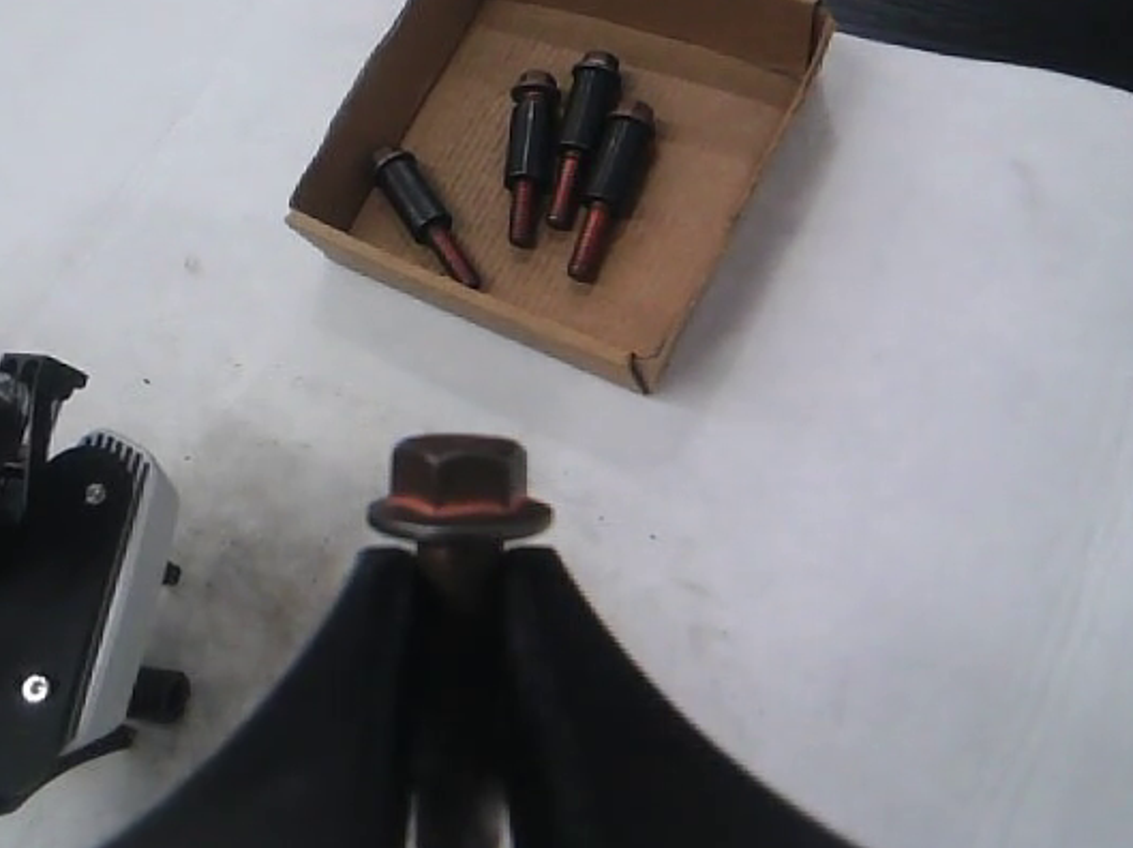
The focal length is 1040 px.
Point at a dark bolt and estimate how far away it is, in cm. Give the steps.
Pixel: (594, 95)
Endpoints: (563, 230), (603, 52)
Size in pixels = √((603 - 563)² + (230 - 52)²) = 182 px
Physical size ≈ 7.6 cm
Distance = focal length × physical size / size in pixels = 1040 × 7.6 / 182 = 43.4 cm
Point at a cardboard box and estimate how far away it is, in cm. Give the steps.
Pixel: (718, 46)
Endpoints: (390, 32), (740, 210)
Size in pixels = √((740 - 390)² + (210 - 32)²) = 393 px
Physical size ≈ 16.0 cm
Distance = focal length × physical size / size in pixels = 1040 × 16.0 / 393 = 42.3 cm
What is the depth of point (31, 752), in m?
0.240
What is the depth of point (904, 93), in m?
0.400
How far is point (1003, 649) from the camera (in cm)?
32.2
